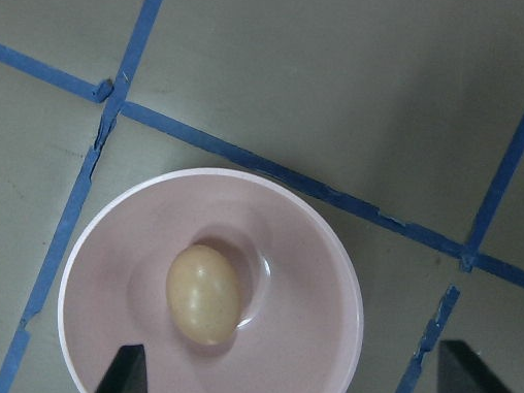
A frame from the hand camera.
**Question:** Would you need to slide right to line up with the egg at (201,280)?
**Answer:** no

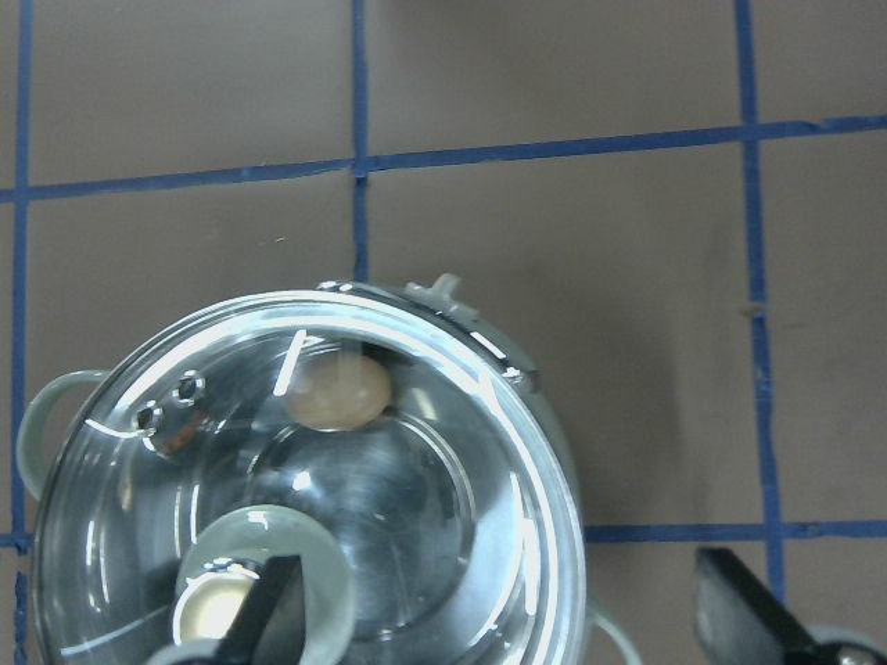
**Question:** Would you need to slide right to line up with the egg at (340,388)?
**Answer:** no

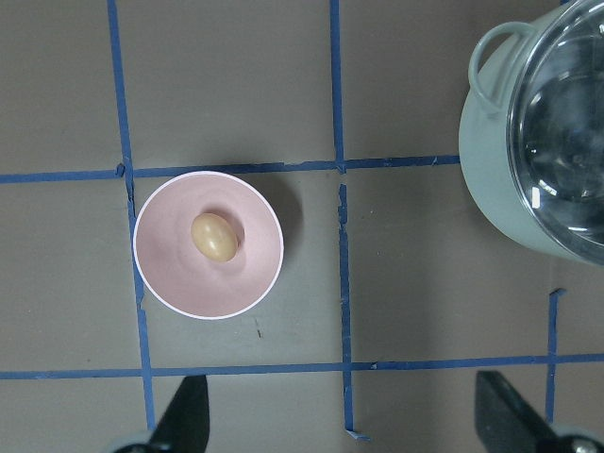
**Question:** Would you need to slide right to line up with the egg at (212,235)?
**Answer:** no

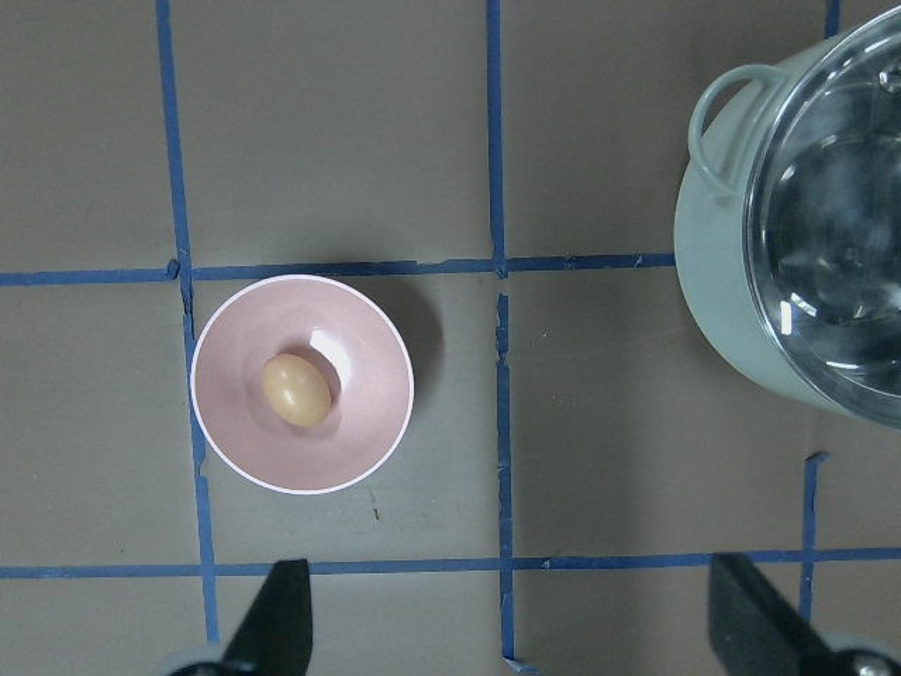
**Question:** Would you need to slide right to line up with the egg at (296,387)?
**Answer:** no

